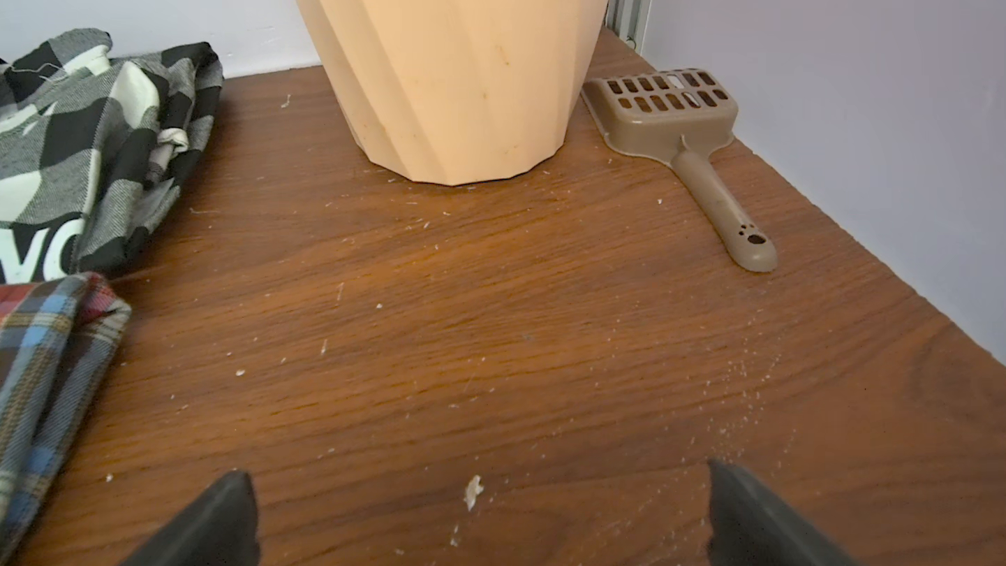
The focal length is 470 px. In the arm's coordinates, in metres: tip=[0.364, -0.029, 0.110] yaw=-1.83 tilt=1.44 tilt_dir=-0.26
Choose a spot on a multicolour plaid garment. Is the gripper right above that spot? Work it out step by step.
Multicolour plaid garment: at (10, 346)
Going straight down, the gripper lands: below the image
Offset right in the image ~ -0.177 m
Offset up in the image ~ 0.079 m
Image right, in the arm's axes = (cos(yaw), sin(yaw)) = (cos(-1.83), sin(-1.83)) = (-0.256, -0.967)
Image up, in the arm's axes = (-sin(yaw), cos(yaw)) = (0.967, -0.256)
Move = offset right * image right + offset up * image up = -0.177 * (-0.256, -0.967) + 0.079 * (0.967, -0.256) = (0.122, 0.151) m
Target = tip + move = (0.364, -0.029) + (0.122, 0.151) = (0.486, 0.122) m
Length of the move = sqrt(0.122**2 + 0.151**2) = 0.194 m
Lined up (within 0.02 m)? 0.194 >= 0.02, so no
